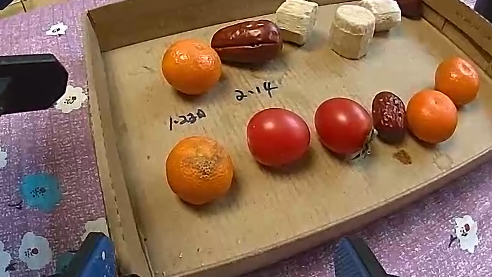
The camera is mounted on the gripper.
For the orange fruit at column 197, row 164, the width is 3.1 centimetres.
The distance of the tray at column 173, row 247 from the orange fruit at column 197, row 164 is about 4.2 centimetres.
The picture puts the tray at a depth of 17.3 centimetres.
